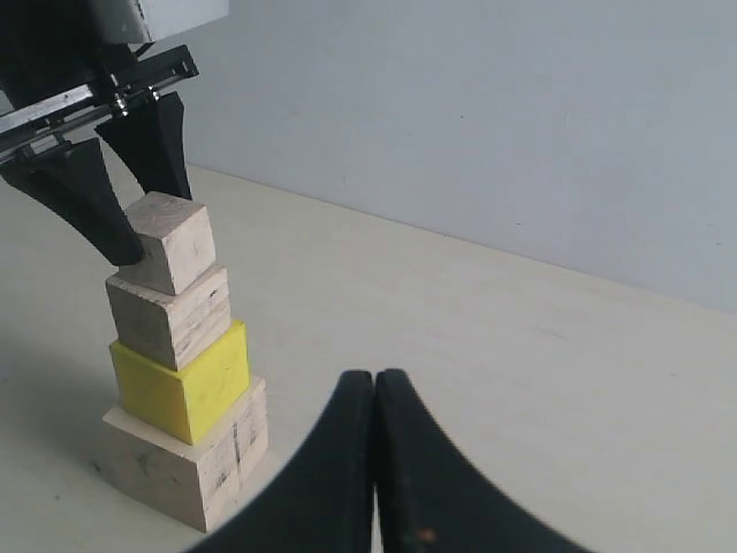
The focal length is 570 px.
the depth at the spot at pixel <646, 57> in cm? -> Approx. 56.8 centimetres.
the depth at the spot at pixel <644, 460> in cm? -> Approx. 48.4 centimetres.
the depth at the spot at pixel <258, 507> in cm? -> Approx. 7.1 centimetres.
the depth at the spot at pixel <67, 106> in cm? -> Approx. 26.1 centimetres.
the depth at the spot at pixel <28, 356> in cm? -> Approx. 52.8 centimetres.
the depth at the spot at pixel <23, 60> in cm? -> Approx. 26.1 centimetres.
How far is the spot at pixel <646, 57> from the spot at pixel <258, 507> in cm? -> Approx. 61.9 centimetres.
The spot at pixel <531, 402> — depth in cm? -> Approx. 52.8 centimetres.
